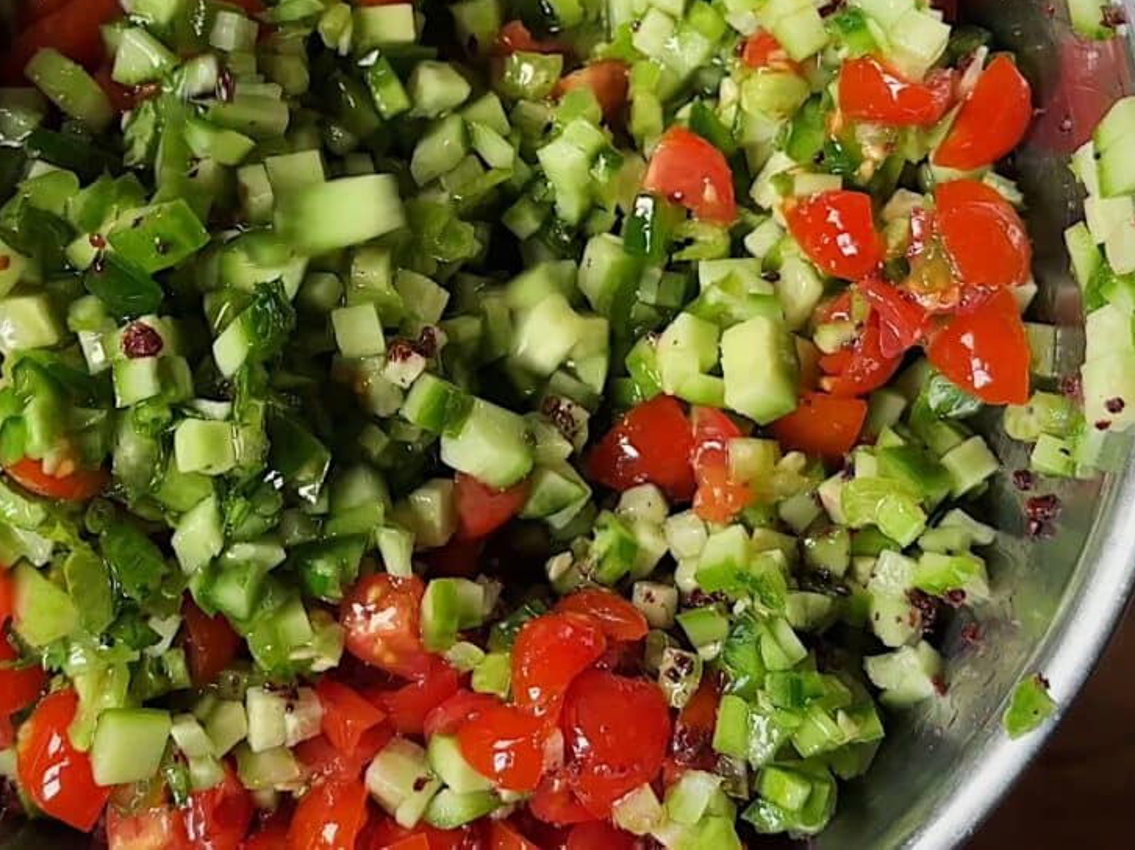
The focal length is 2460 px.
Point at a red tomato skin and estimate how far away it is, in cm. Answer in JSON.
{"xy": [58, 766], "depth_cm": 38.6}
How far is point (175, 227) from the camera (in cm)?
38.0
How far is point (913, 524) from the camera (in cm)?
38.5
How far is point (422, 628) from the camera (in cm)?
38.9
